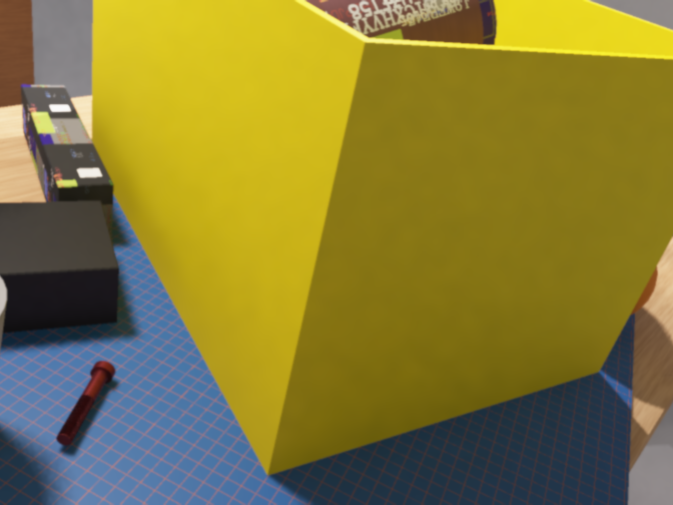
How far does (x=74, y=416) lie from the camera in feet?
1.075

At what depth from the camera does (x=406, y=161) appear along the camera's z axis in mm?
263

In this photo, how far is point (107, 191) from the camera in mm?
463

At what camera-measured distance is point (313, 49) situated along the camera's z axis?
251mm

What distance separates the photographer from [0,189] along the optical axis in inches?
20.32

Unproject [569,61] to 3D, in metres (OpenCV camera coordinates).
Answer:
(0.097, -0.080, 0.279)

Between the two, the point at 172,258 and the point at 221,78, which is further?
the point at 172,258

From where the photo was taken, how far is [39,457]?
0.315 m

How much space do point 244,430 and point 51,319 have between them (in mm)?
136

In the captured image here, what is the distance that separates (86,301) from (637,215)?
32.3 cm

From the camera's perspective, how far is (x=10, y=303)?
1.214 ft

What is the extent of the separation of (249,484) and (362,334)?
0.097m

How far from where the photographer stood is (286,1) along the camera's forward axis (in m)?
0.264

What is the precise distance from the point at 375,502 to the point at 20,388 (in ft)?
0.644

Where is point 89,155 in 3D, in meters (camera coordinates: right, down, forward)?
(-0.186, -0.073, 0.491)
